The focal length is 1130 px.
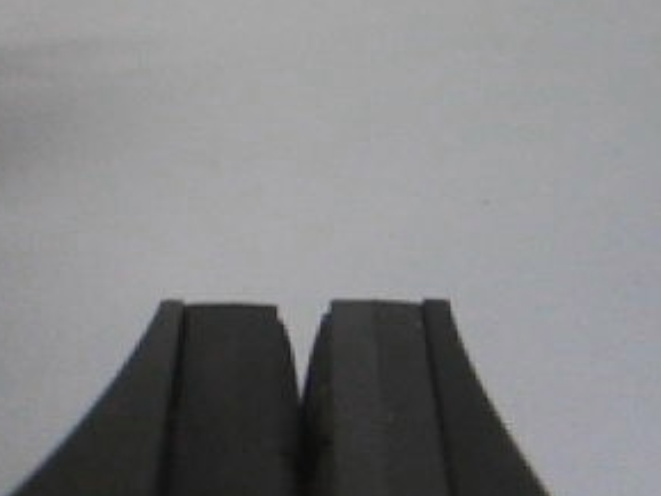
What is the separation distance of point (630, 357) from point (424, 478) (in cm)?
118.3

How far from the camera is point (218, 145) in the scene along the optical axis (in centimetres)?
155.5

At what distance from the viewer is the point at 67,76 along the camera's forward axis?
1693mm

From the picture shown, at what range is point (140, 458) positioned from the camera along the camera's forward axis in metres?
0.11

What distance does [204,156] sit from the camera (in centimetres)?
153.5

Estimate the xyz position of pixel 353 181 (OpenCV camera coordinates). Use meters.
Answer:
(0.030, -0.086, 1.483)

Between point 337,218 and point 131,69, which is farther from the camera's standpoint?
point 131,69

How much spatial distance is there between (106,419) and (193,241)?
1306 mm

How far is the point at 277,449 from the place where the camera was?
122mm

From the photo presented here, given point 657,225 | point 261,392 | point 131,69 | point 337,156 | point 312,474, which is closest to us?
point 312,474

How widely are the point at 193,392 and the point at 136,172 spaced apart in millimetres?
1407

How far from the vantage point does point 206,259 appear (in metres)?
1.39

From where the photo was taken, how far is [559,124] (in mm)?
1544

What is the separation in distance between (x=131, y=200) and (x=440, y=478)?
139.3 cm

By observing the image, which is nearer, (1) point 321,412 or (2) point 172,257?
(1) point 321,412

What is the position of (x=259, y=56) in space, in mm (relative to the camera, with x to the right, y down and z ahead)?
(-108, -291, 1706)

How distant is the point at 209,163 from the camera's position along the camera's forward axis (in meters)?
1.53

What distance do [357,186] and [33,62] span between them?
592mm

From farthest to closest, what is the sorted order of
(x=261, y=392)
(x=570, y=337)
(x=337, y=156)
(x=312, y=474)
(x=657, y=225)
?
(x=337, y=156) → (x=657, y=225) → (x=570, y=337) → (x=261, y=392) → (x=312, y=474)

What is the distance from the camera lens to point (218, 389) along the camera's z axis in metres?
0.14

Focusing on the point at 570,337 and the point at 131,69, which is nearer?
the point at 570,337

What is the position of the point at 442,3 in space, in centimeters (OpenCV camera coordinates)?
(18.0, -38.9, 178.1)

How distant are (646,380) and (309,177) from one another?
1.640 feet
